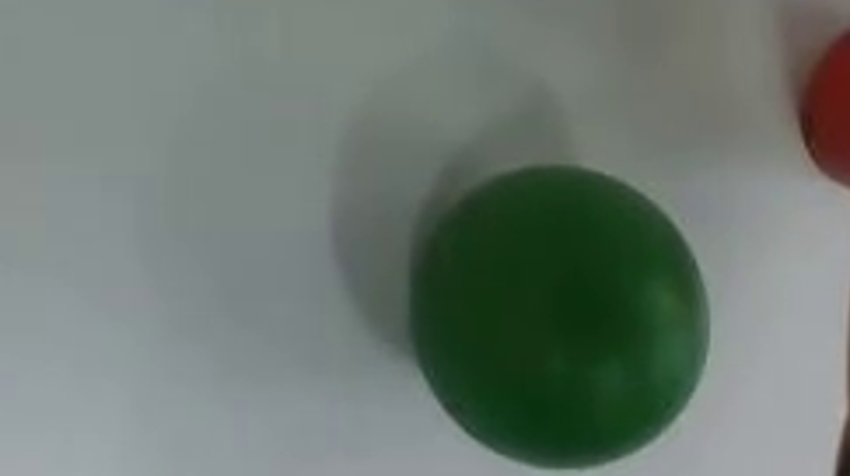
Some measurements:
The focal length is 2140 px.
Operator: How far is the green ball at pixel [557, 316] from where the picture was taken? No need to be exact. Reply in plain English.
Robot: Along the camera's viewing axis, the green ball at pixel [557, 316] is 30 cm out.
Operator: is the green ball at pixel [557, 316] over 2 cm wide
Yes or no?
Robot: yes
